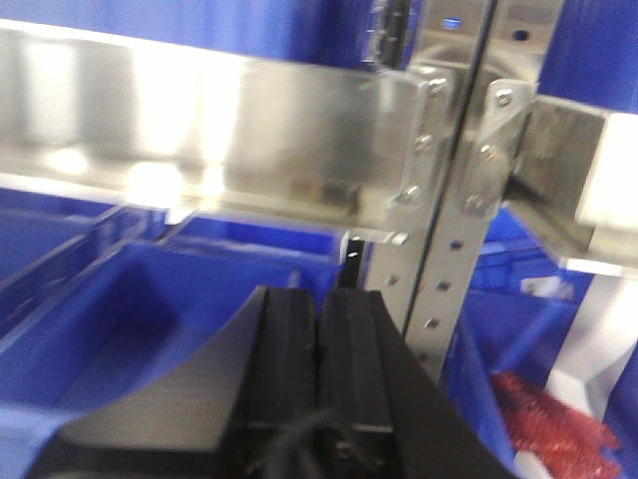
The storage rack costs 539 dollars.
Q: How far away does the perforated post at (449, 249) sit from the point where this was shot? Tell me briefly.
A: From the lens, the perforated post at (449, 249) is about 0.474 m away.
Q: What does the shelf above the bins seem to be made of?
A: The shelf seems to be made of shiny metal.
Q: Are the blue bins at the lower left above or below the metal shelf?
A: The blue bins at the lower left are below the metal shelf.
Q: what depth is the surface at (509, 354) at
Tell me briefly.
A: Seen from the camera, the surface at (509, 354) lies at a depth of 0.998 m.
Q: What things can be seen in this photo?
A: There are black gripper fingers, blue bins, metal posts and a metal shelf, and a red item at the lower right.
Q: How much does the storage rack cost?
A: The storage rack costs 539 dollars.
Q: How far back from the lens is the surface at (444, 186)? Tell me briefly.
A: The camera sees the surface at (444, 186) at a depth of 0.476 m.
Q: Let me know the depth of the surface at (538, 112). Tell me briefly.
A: From where the picture was taken, the surface at (538, 112) is about 0.391 m away.
